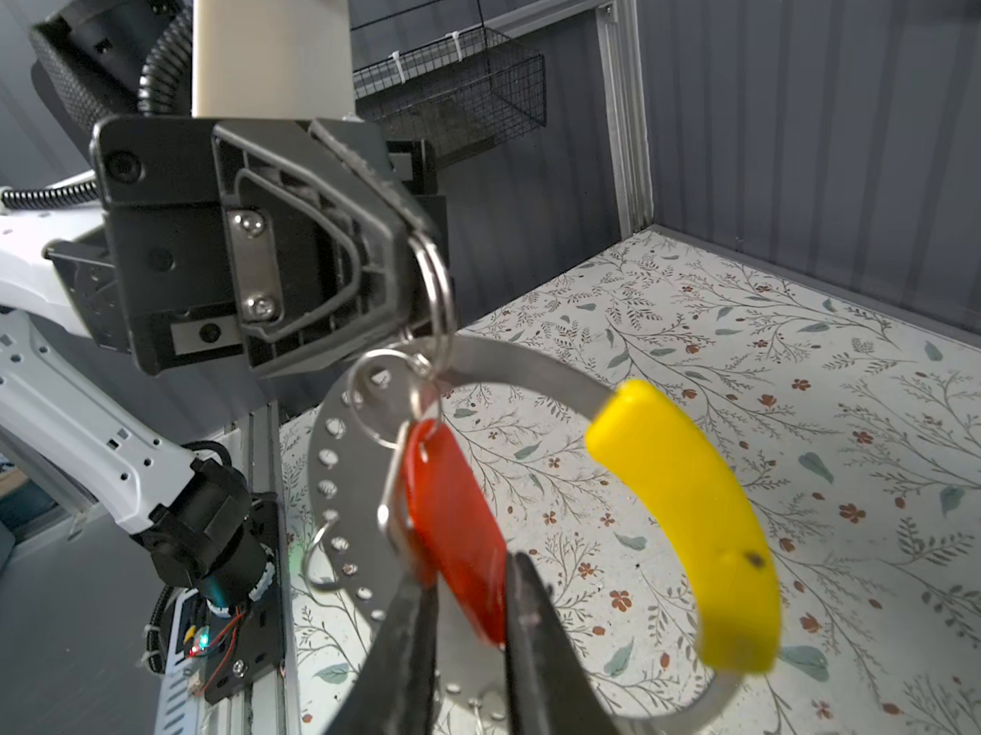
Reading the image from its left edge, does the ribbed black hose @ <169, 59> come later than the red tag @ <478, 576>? no
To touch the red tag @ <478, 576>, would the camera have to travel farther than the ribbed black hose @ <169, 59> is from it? no
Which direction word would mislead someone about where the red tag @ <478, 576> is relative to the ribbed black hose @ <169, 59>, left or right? left
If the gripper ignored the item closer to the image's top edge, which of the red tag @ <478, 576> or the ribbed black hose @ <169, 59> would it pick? the red tag
